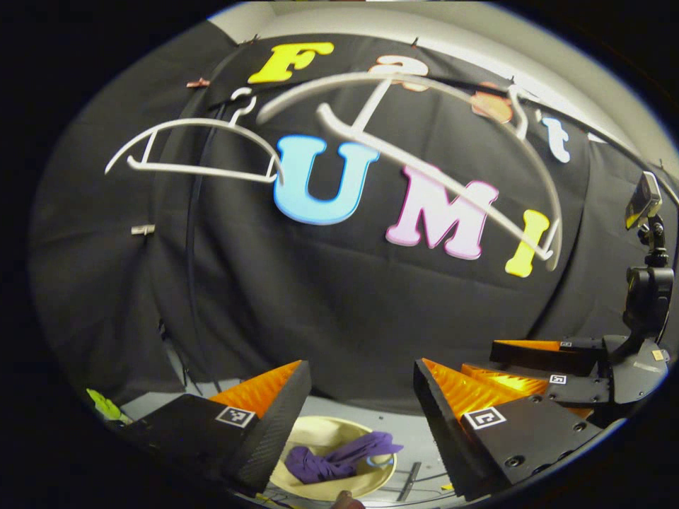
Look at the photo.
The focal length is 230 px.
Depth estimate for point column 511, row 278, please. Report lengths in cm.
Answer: 60.9 centimetres.
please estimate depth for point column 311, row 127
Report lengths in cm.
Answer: 62.3 centimetres.
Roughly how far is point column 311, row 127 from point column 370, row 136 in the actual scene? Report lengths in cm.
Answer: 19.5 centimetres.
